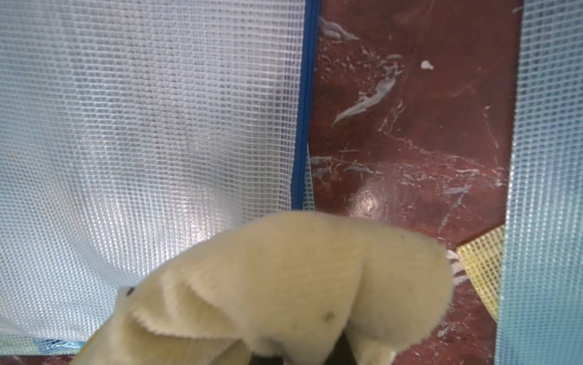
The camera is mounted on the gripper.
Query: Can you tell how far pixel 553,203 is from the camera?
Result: Roughly 0.124 meters
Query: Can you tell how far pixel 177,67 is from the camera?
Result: Roughly 0.124 meters
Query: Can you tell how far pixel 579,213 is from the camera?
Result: Roughly 0.124 meters
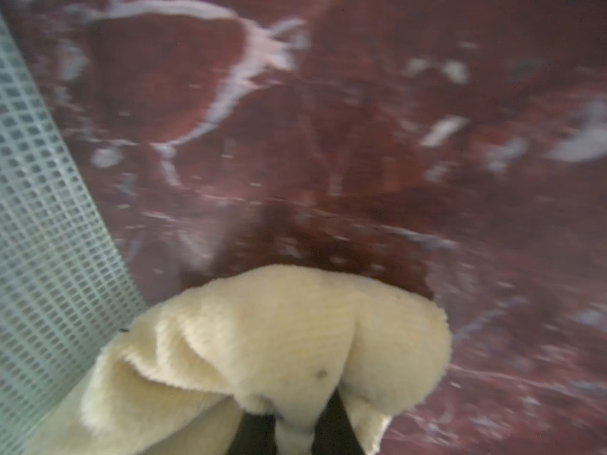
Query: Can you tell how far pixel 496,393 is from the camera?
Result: Roughly 0.099 meters
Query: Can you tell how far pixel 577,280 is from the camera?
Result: Roughly 0.081 meters
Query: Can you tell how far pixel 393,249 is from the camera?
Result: Roughly 0.088 meters
